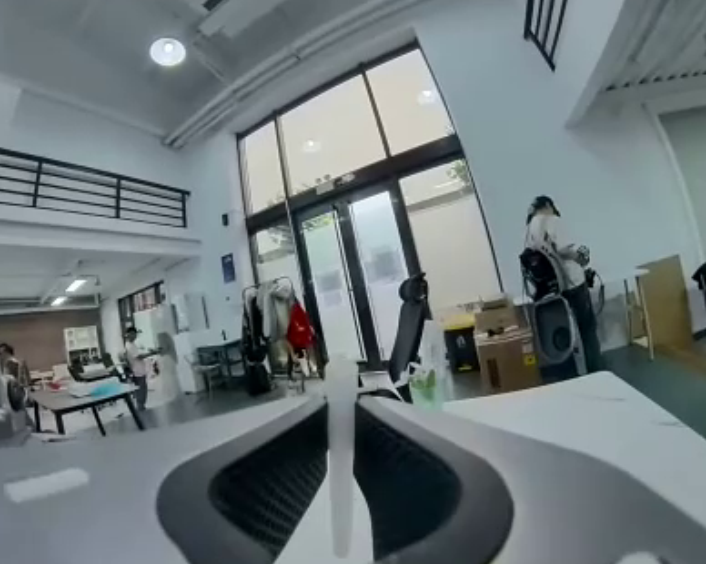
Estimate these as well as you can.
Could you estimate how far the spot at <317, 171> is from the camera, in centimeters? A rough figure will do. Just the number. 375
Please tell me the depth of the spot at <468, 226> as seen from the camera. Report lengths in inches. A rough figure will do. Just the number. 118
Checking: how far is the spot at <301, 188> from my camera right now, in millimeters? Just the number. 3875
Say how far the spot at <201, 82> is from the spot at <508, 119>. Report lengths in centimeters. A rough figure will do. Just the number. 498
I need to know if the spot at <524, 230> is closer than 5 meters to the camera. Yes
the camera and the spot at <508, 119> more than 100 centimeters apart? Yes
